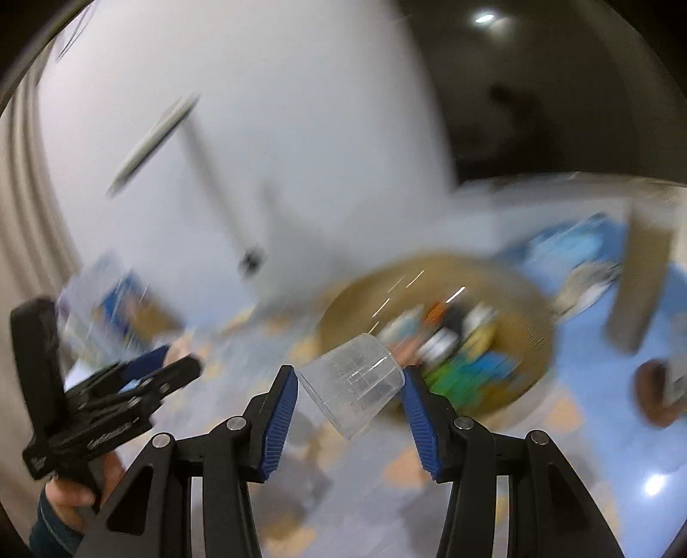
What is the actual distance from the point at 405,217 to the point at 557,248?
0.896 ft

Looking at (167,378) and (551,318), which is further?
(551,318)

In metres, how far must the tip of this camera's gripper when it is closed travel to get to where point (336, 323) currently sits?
0.202

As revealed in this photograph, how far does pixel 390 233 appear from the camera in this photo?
0.462 meters

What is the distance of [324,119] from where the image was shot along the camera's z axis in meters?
0.354

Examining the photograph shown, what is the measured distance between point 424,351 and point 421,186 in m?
0.286

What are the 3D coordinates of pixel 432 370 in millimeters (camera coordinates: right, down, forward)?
(89, 69, 256)

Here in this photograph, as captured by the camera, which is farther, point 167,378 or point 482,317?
point 482,317

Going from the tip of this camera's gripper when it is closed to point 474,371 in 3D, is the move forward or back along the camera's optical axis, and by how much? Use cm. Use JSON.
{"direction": "forward", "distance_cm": 9.0}

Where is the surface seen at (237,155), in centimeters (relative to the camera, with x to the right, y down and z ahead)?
(-19.4, -26.4, 39.1)

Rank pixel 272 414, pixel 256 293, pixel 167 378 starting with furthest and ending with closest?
pixel 256 293 > pixel 167 378 > pixel 272 414

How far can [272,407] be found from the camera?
0.086 meters

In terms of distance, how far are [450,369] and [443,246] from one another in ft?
0.980

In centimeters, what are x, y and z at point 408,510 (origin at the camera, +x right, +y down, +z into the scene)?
(5.2, 17.4, 16.6)

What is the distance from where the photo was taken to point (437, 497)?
0.551ft

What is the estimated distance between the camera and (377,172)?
403mm

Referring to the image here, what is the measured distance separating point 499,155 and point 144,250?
745 millimetres

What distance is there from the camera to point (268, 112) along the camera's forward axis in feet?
1.136

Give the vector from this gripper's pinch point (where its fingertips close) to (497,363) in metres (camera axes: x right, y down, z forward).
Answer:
(0.140, 0.020, 0.084)

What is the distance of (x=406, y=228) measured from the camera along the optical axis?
0.454m

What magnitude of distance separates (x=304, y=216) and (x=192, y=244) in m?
0.262

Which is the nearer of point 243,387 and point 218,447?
point 218,447

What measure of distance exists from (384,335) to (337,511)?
0.705 ft

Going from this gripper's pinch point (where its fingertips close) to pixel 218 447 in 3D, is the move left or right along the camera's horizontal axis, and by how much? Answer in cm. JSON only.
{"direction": "left", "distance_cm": 3.9}

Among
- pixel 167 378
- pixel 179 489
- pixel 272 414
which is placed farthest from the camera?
pixel 167 378

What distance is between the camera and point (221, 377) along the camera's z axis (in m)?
0.394

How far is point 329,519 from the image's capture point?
0.178 meters
